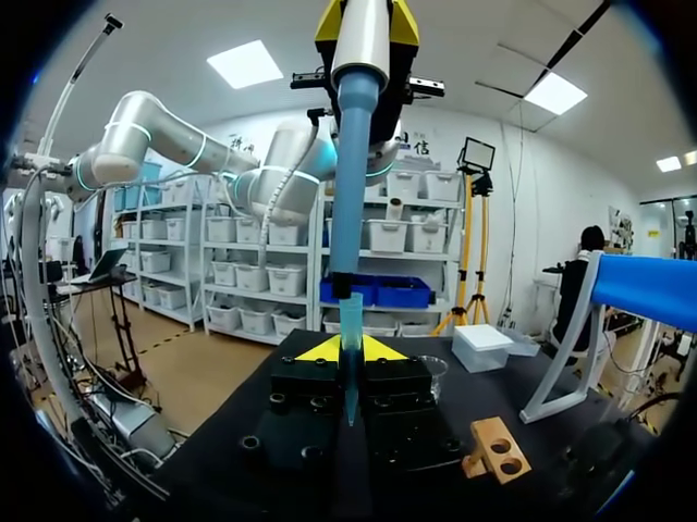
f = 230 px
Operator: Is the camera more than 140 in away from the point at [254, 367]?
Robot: no
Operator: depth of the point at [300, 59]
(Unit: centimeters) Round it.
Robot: ~146 cm
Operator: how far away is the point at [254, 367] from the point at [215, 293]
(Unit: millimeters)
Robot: ~1080 mm
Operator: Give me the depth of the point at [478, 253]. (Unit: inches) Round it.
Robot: ~83 in
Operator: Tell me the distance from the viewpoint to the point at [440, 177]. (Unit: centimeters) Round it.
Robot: ~166 cm
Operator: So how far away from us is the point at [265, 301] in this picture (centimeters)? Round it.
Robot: ~211 cm
